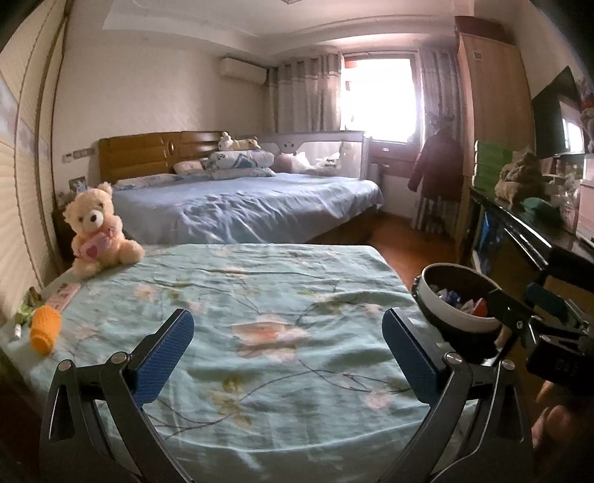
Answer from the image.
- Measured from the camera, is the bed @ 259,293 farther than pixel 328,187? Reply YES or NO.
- NO
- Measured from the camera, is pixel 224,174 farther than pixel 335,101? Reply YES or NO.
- NO
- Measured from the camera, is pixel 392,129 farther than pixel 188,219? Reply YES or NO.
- YES
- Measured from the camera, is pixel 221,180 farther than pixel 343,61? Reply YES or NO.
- NO
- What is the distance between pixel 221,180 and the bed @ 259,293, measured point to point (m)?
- Approximately 1.64 meters.
